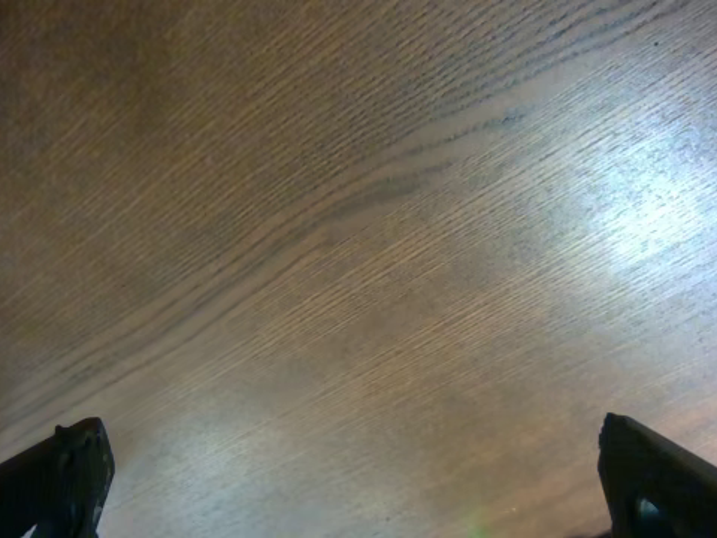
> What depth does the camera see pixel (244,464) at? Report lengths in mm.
296 millimeters
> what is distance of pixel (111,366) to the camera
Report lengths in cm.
25.1 centimeters
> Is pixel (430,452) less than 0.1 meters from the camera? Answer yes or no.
No
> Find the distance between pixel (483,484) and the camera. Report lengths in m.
0.321 meters
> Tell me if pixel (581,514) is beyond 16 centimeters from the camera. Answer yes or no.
Yes
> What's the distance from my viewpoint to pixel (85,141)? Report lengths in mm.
192 millimeters
